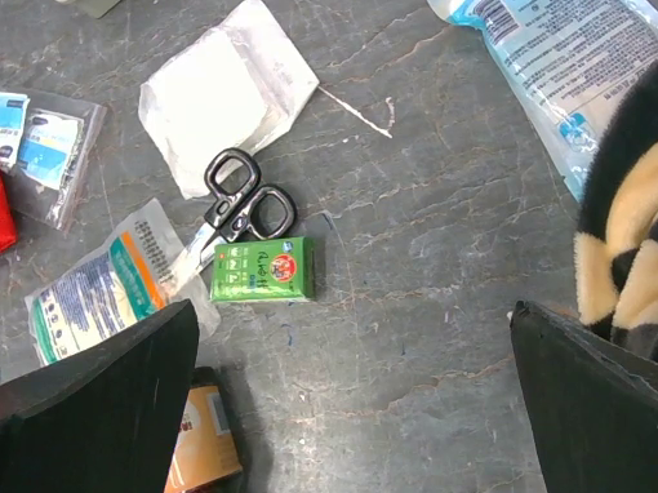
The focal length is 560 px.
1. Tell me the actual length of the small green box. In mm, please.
58 mm
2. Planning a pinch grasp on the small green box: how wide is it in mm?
33 mm
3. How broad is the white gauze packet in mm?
109 mm
